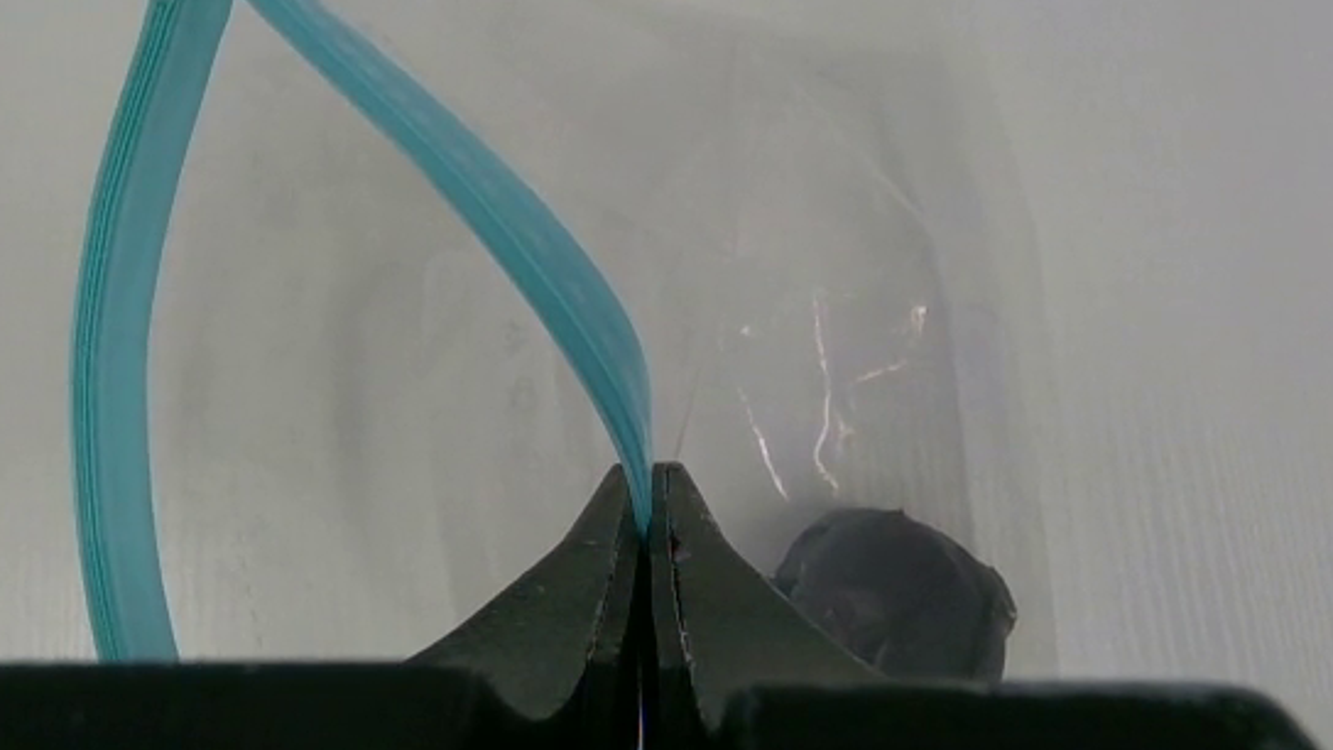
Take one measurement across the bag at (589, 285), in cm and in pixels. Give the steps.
Real size ≈ 26.1 cm
Edge pixels: (82, 279), (1033, 292)
Apparent size = √((1033 − 82)² + (292 − 279)²) = 951 px
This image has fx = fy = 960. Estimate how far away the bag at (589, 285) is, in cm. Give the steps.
Distance from the camera = focal length × real size / apparent size = 960 × 26.1 / 951 = 26.3 cm
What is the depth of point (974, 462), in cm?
25.8
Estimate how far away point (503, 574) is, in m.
0.254
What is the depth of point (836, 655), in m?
0.081
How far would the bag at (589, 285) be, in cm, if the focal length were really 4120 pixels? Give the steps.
Distance from the camera = focal length × real size / apparent size = 4120 × 26.1 / 951 = 113.1 cm
